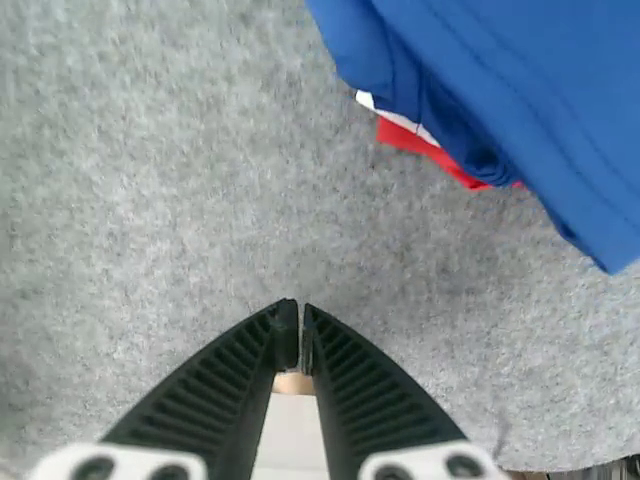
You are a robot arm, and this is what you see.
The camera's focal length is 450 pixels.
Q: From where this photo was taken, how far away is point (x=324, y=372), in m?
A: approximately 0.105 m
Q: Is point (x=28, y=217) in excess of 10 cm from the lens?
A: yes
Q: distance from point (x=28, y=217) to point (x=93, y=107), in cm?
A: approximately 6.7 cm
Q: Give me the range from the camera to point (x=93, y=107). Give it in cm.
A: approximately 19.9 cm
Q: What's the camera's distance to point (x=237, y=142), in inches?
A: approximately 8.0 in
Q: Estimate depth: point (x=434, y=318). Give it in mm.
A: approximately 237 mm
